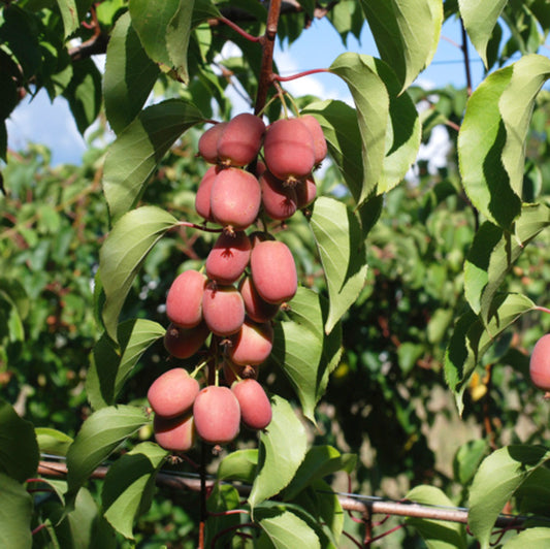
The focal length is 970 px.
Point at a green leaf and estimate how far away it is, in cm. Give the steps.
Pixel: (487, 152)
Endpoints: (483, 82), (495, 224)
Span in the image = √((495 − 483)² + (224 − 82)²) = 143 px
True span ≈ 6.2 cm
Depth = focal length × true span ÷ span in the image = 970 × 6.2 ÷ 143 = 42.1 cm
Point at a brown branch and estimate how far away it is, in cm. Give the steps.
Pixel: (344, 503)
Endpoints: (38, 465), (525, 519)
Span in the image = √((525 − 38)² + (519 − 465)²) = 490 px
True span ≈ 28.0 cm
Depth = focal length × true span ÷ span in the image = 970 × 28.0 ÷ 490 = 55.4 cm
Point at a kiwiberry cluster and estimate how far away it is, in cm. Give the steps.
Pixel: (234, 277)
Endpoints: (185, 450), (275, 122)
Span in the image = √((275 − 185)² + (450 − 122)²) = 340 px
True span ≈ 15.2 cm
Depth = focal length × true span ÷ span in the image = 970 × 15.2 ÷ 340 = 43.4 cm
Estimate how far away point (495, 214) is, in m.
0.416
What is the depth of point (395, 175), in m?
0.430
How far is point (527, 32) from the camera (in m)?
0.719
